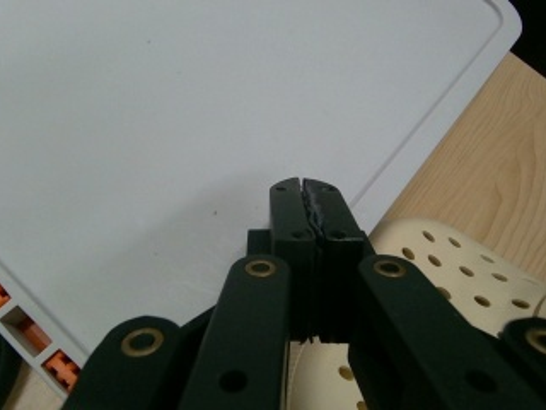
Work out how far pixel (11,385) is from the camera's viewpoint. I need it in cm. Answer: 21.0 cm.
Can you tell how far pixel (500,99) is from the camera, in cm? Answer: 42.4 cm.
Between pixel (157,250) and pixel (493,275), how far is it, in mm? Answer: 230 mm.
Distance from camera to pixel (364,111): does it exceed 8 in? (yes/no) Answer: No.
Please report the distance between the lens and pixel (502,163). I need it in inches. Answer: 15.1 in.
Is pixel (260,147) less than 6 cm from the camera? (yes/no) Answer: No.
